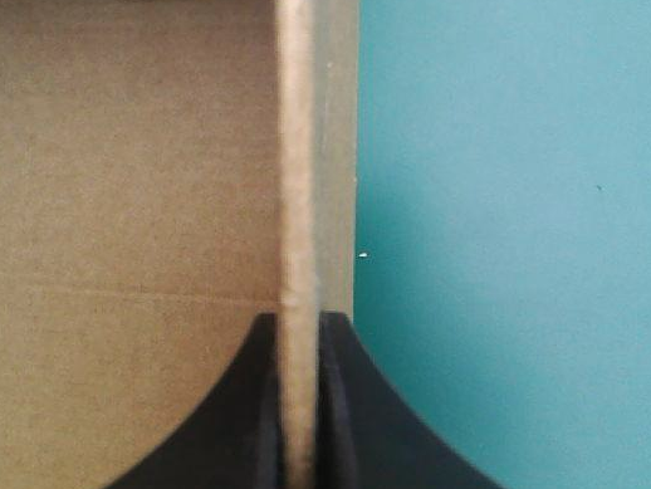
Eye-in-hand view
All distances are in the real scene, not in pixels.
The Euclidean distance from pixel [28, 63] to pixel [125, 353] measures 9 centimeters.
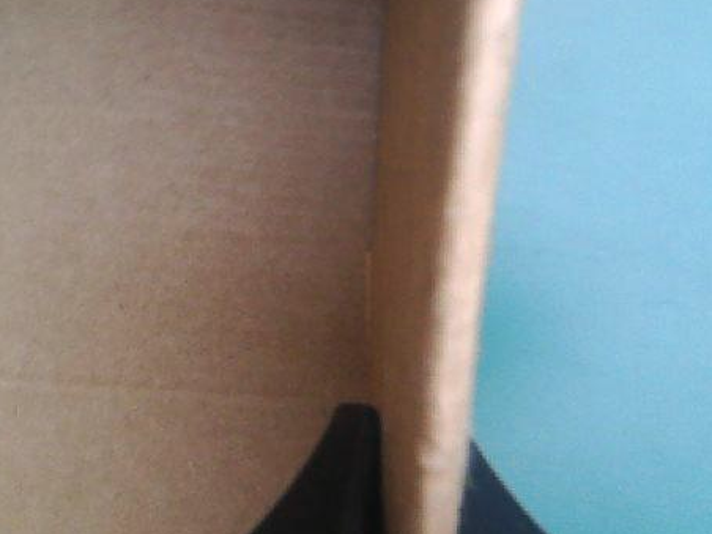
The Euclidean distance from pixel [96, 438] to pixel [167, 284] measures 4 centimeters.
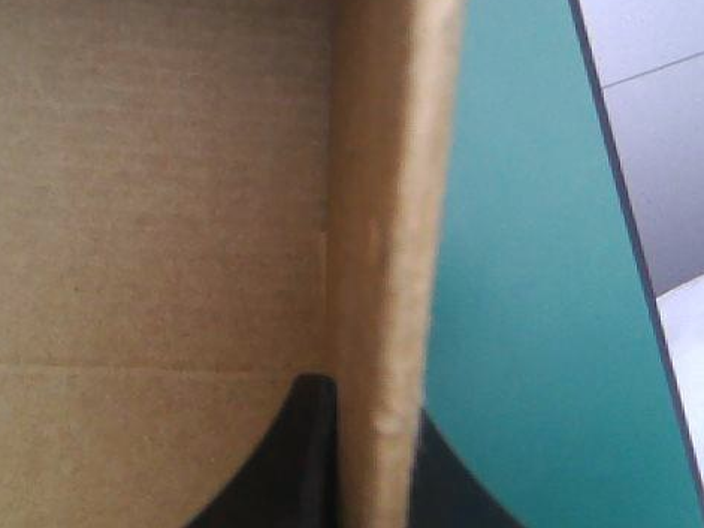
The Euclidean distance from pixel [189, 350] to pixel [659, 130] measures 38 centimeters.
